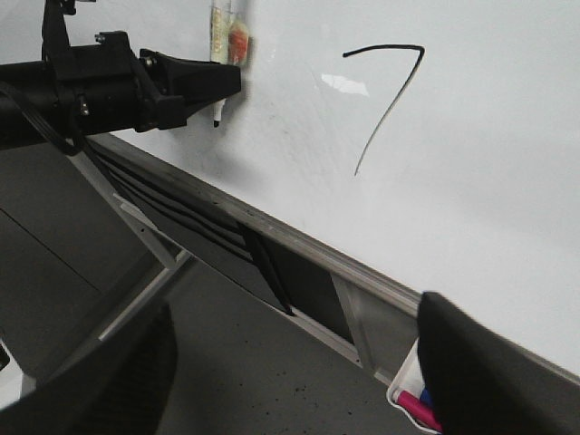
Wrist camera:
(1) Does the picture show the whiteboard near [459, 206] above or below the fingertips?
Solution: above
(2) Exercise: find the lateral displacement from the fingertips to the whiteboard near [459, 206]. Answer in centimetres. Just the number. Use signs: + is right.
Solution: +11.2
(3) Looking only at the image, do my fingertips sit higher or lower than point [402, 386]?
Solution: higher
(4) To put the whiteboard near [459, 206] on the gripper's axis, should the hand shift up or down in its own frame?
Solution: down
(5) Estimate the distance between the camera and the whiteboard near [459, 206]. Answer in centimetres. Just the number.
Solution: 29.4
